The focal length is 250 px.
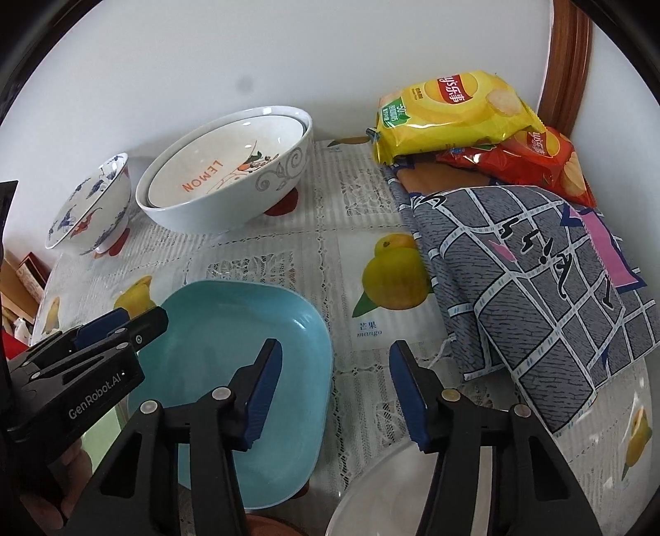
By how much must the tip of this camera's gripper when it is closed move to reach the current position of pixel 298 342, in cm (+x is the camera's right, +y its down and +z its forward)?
(-2.5, 0.3, 3.1)

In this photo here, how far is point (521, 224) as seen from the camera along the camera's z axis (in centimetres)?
15.5

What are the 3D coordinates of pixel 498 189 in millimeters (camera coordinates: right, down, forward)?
(136, -77, 171)

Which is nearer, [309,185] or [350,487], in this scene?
[350,487]

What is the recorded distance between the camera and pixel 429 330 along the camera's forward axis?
6.52 inches

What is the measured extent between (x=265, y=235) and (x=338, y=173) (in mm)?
113

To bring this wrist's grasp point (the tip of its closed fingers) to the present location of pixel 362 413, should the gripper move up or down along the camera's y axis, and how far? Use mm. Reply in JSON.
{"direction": "down", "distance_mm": 45}

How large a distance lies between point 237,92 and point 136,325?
1.014 ft

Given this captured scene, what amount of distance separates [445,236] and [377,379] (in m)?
0.101

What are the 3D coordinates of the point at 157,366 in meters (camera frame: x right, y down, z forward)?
(-0.135, 0.065, 0.150)

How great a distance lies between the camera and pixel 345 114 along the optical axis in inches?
11.93

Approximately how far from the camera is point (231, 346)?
165 mm

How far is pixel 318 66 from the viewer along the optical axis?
0.789 feet

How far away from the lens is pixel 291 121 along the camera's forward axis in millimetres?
237

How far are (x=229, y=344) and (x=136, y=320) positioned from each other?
0.069 m

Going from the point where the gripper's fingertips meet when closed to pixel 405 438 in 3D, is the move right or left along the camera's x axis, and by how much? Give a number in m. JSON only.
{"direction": "right", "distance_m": 0.041}

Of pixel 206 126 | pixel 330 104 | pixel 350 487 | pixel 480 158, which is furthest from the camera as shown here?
pixel 330 104

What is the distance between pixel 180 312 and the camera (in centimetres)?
16.7

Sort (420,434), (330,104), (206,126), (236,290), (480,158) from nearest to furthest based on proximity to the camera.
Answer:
1. (420,434)
2. (236,290)
3. (480,158)
4. (206,126)
5. (330,104)

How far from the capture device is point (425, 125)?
20.0cm

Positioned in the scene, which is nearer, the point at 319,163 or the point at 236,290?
the point at 236,290

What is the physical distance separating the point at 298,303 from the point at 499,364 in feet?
0.437

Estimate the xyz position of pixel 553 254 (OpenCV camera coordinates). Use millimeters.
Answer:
(172, -21, 145)

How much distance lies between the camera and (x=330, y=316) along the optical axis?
6.99 inches

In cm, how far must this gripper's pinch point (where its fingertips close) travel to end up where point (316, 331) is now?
2.4

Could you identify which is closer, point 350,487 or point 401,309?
point 350,487

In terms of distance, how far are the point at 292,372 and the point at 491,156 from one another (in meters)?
0.279
